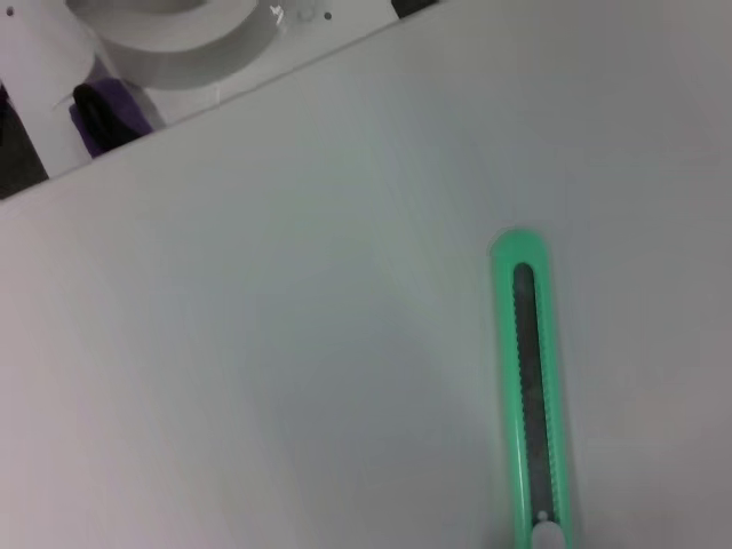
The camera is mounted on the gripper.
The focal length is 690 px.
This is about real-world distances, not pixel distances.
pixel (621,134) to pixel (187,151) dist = 13.0 centimetres
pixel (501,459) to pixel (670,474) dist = 5.1 centimetres
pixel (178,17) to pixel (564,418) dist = 50.4 centimetres
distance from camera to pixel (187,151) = 19.9 centimetres
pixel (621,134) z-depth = 21.3 centimetres
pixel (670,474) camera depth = 20.4 centimetres
